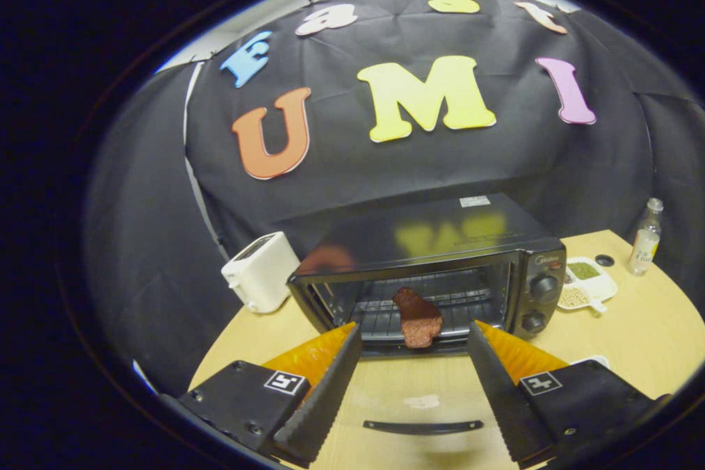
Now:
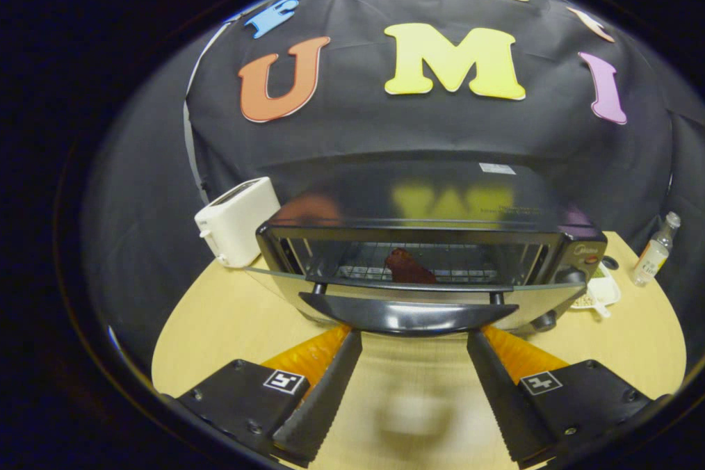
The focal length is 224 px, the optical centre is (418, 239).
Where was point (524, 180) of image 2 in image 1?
[501, 206]
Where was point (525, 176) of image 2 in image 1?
[500, 203]
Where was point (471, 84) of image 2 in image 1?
[445, 120]
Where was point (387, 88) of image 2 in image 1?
[372, 137]
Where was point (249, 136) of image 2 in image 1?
[257, 193]
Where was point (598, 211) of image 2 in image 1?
[590, 212]
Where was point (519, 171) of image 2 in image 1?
[493, 199]
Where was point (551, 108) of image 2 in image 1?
[522, 126]
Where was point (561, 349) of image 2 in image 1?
[561, 348]
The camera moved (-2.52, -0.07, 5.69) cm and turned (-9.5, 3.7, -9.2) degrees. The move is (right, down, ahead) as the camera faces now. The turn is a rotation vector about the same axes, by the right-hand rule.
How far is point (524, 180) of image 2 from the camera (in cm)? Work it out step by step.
Match in image 1: (501, 206)
Lens distortion: too large to triangulate
Depth: about 25.6 cm
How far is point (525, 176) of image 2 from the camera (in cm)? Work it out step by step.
Match in image 1: (500, 203)
Lens distortion: too large to triangulate
Depth: about 26.9 cm
